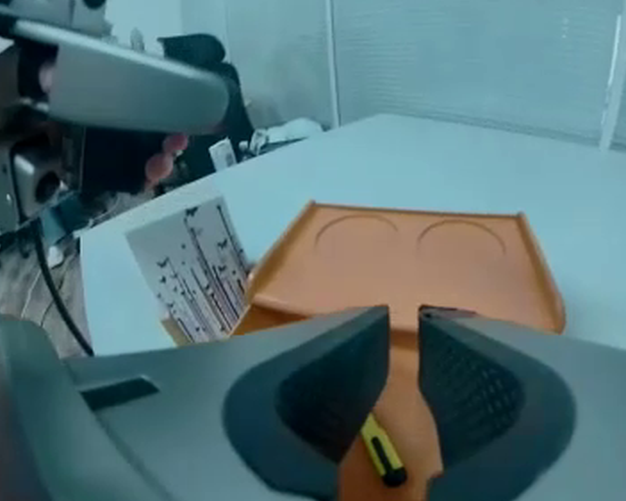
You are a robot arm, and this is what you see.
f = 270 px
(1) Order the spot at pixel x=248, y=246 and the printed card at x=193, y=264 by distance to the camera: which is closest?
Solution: I'd say the printed card at x=193, y=264.
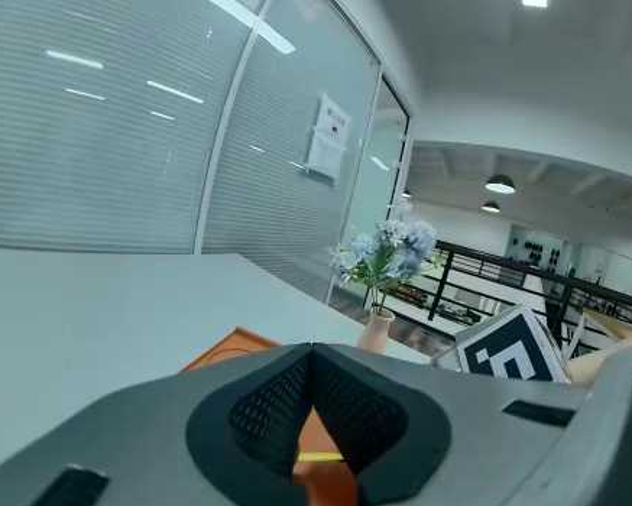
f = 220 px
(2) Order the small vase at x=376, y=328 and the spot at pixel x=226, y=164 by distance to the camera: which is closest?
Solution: I'd say the small vase at x=376, y=328.
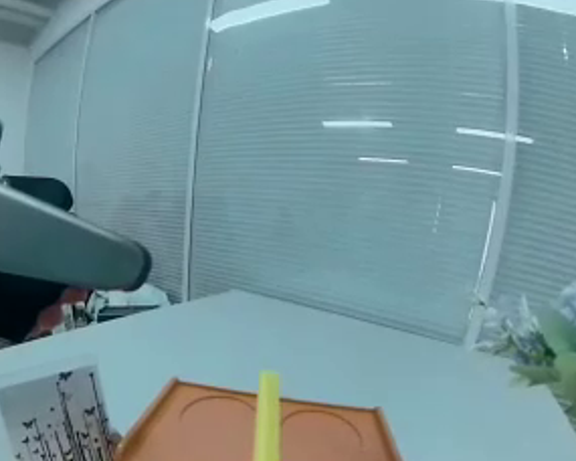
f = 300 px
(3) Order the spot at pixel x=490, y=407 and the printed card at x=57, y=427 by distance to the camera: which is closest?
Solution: I'd say the printed card at x=57, y=427.
